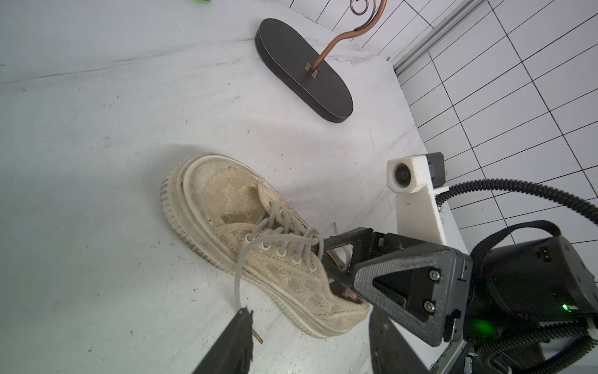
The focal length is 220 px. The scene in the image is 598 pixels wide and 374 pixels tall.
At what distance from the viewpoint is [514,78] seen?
561 mm

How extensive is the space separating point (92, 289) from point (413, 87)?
0.896 metres

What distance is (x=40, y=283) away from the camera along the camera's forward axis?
0.524 ft

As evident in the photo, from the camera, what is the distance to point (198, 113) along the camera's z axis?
0.275 m

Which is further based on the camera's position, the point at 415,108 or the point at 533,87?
the point at 415,108

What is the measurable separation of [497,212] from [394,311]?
2.150ft

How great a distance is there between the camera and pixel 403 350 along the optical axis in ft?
0.221

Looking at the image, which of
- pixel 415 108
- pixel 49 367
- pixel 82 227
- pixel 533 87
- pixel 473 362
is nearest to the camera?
pixel 49 367

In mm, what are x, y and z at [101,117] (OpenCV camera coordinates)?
(-188, -62, 216)

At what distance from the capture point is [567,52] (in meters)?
0.492

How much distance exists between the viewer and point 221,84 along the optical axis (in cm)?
31.1

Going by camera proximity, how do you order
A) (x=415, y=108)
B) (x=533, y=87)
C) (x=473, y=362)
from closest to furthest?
(x=473, y=362)
(x=533, y=87)
(x=415, y=108)

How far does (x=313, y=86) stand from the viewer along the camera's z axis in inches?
15.94

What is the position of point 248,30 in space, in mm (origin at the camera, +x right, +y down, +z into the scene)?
(-86, -250, 385)

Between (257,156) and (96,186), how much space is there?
0.546ft

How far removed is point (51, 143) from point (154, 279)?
135 millimetres

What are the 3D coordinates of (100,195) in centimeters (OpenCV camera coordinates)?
(-17.1, 0.7, 19.5)

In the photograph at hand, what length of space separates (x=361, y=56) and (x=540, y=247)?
606 millimetres

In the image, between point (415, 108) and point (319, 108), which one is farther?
point (415, 108)

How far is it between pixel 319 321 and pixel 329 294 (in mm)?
31

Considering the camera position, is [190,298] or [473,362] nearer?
[190,298]

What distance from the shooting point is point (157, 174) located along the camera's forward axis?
226mm

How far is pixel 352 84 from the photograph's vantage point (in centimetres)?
53.8
